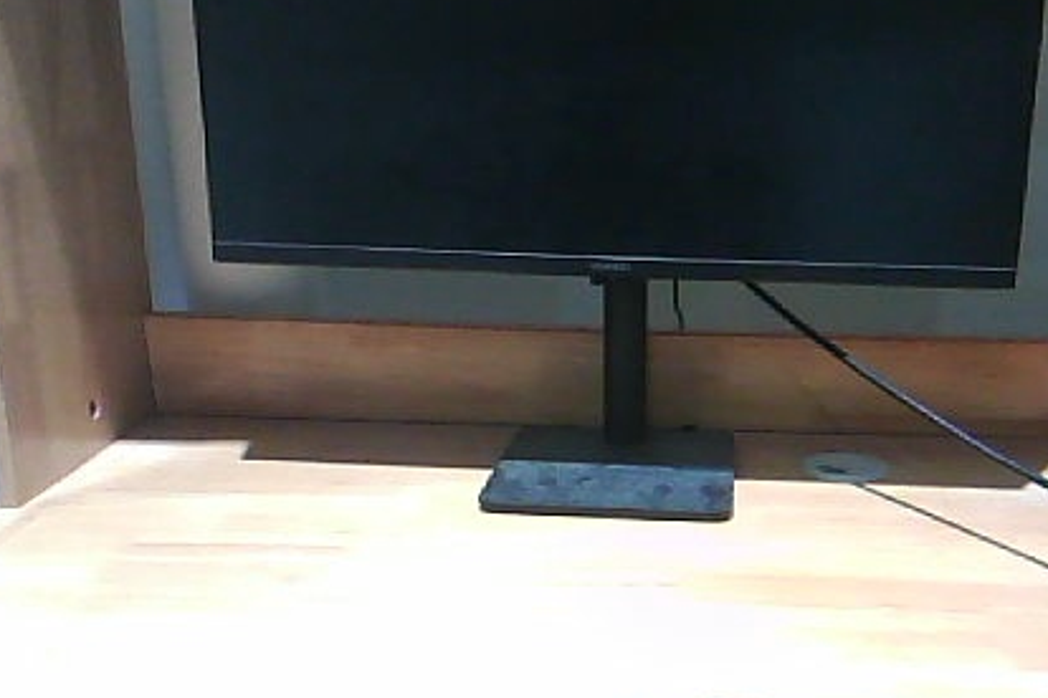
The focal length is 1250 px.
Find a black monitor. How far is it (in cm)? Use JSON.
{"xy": [618, 102], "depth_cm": 80.7}
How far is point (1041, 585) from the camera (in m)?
0.751
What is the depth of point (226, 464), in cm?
90.4
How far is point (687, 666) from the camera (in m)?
0.639
